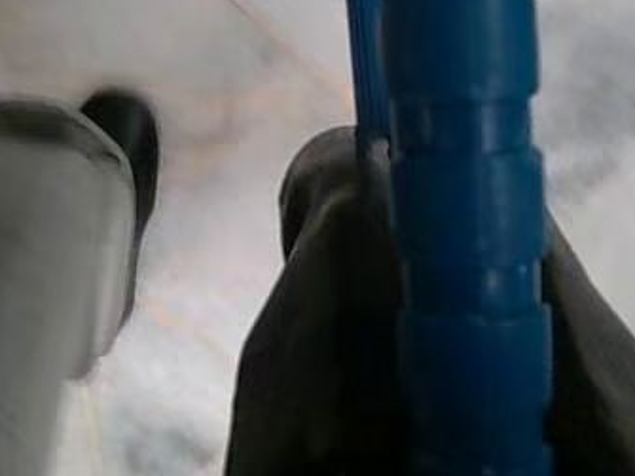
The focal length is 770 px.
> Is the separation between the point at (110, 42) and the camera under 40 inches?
Yes
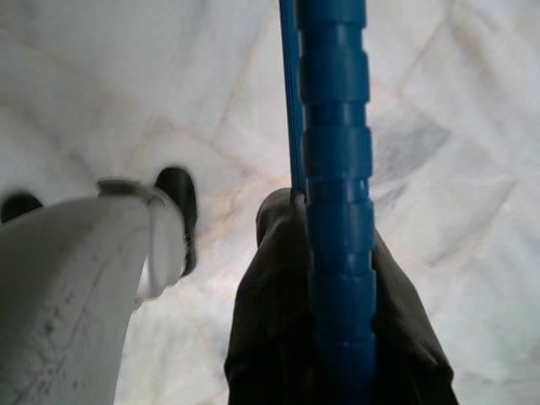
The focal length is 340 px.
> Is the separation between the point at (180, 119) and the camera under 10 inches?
No
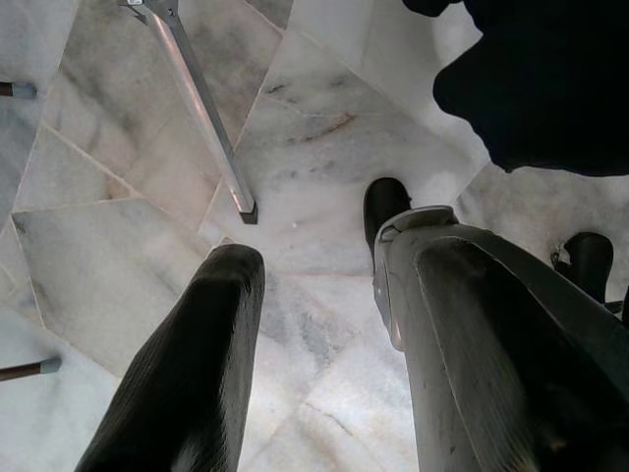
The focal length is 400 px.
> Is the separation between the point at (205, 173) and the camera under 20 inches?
No
